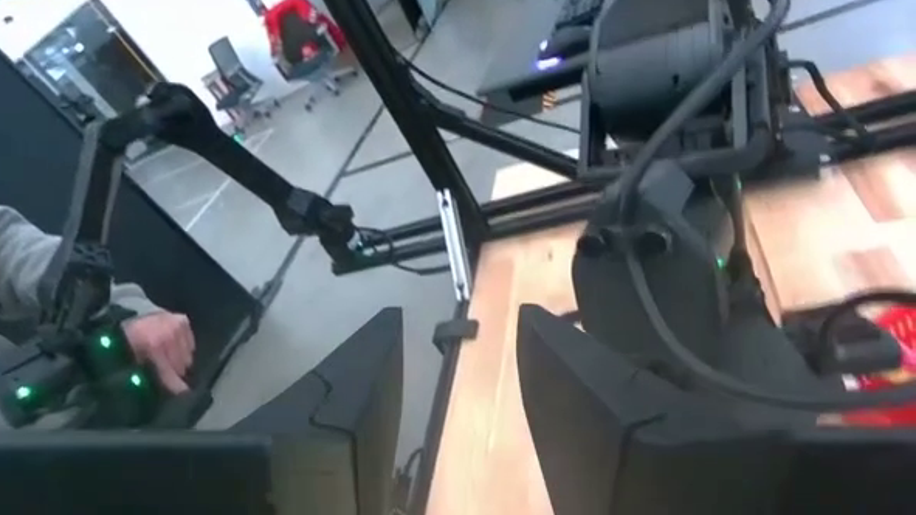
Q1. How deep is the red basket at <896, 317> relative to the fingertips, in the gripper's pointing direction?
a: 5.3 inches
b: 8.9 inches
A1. b

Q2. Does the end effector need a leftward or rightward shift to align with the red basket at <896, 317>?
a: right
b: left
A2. a

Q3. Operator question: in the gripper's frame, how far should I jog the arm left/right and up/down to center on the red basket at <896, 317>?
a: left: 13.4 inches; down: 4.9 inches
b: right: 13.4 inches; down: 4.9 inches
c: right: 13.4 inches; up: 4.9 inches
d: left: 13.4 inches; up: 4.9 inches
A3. b

